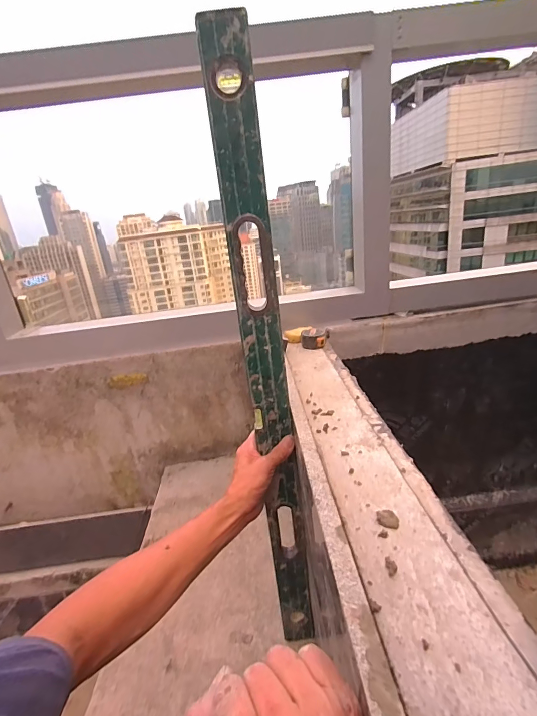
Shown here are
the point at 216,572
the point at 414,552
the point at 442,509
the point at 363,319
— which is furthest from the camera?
the point at 363,319

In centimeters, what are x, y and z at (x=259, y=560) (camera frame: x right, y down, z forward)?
(-2.3, 51.9, 92.4)

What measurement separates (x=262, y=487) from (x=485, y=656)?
0.986 feet

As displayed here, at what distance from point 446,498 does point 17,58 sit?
2303mm

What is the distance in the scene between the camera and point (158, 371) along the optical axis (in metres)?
1.214

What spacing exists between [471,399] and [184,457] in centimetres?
112.3

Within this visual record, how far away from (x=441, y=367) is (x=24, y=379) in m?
1.459

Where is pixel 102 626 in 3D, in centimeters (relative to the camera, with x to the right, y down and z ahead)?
(-16.8, 27.3, 36.5)

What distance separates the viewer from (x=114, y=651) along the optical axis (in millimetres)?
372

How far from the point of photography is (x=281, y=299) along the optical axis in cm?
123.9

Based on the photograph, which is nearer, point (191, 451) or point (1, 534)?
point (191, 451)

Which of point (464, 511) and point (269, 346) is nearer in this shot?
point (269, 346)

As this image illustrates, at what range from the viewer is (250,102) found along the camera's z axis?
41.8 centimetres

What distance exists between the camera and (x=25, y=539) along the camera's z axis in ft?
5.730

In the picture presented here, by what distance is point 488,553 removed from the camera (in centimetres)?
156.9

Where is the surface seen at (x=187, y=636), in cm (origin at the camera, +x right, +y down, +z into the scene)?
(-17.5, 59.8, 77.3)

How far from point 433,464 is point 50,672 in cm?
146.5

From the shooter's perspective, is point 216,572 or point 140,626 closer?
point 140,626

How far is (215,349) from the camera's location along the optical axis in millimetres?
1217

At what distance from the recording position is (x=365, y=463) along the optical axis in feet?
1.762

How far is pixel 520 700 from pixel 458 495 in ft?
4.793

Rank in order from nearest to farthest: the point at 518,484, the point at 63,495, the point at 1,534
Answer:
the point at 63,495 → the point at 518,484 → the point at 1,534

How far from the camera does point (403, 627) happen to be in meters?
0.322
